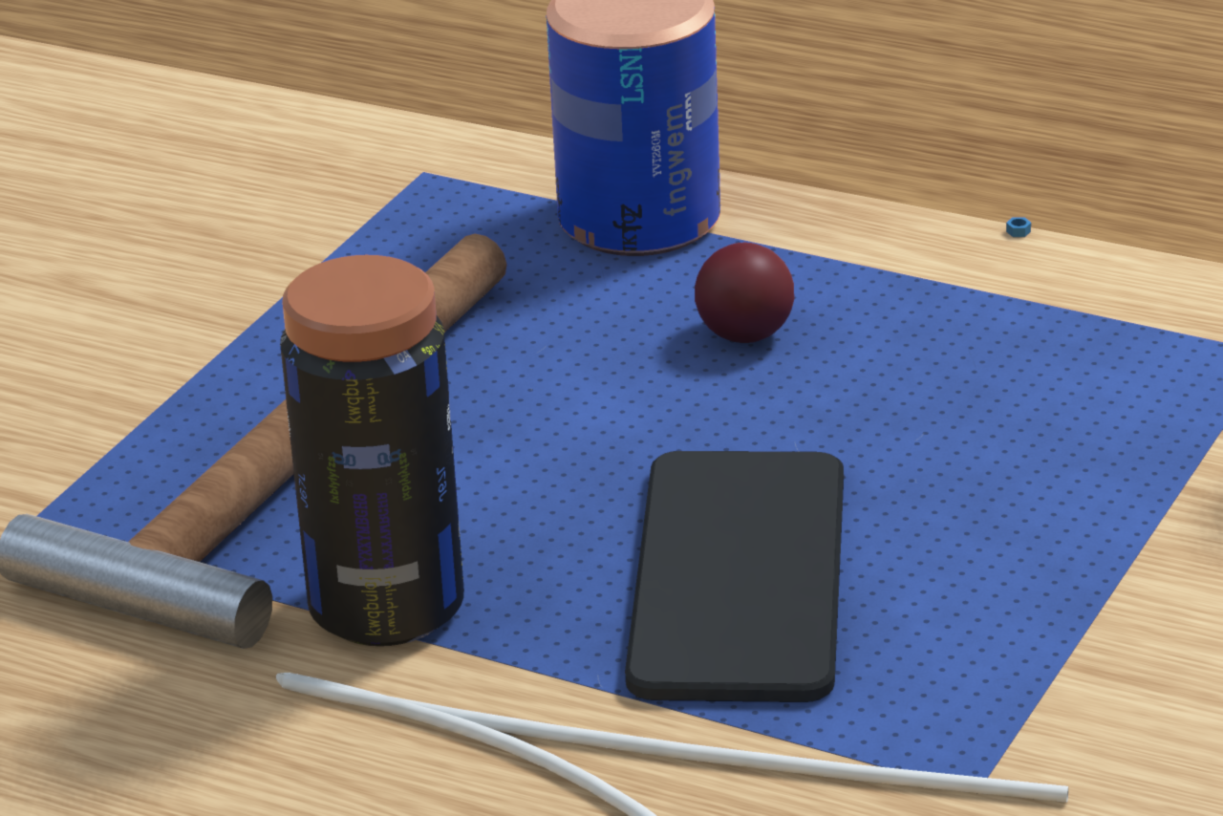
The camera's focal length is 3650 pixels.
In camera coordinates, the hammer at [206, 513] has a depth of 1.43 metres.
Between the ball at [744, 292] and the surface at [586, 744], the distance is 0.28 metres.
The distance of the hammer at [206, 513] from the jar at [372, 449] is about 0.12 metres.
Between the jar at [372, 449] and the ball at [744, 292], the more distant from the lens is the ball.
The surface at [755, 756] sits 1.31 metres from the camera.
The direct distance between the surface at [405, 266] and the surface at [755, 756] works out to 0.22 metres.
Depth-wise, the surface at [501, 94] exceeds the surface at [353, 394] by 2.11 metres.
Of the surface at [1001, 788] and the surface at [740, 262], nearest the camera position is the surface at [1001, 788].
